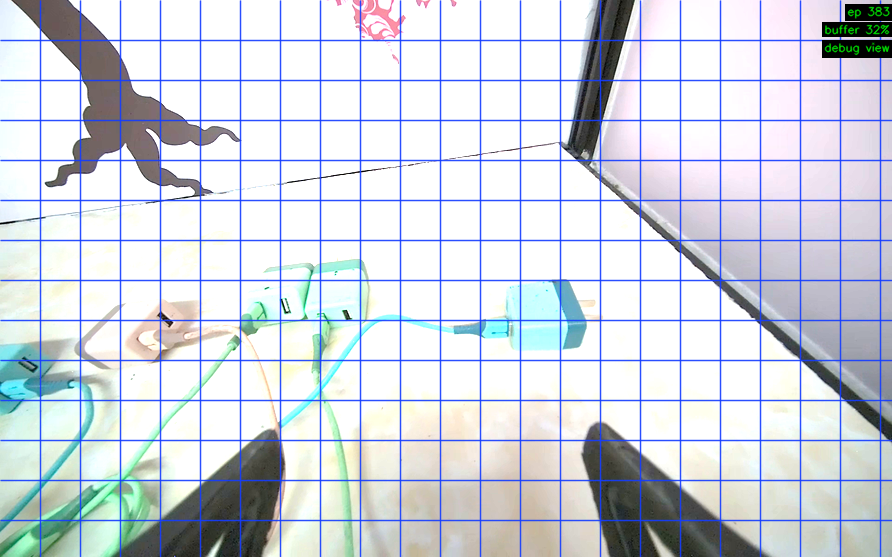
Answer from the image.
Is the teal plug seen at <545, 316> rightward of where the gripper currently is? Yes.
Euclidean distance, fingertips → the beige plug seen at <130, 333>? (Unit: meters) 0.232 m.
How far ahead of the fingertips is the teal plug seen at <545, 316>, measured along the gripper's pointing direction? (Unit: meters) 0.103 m.
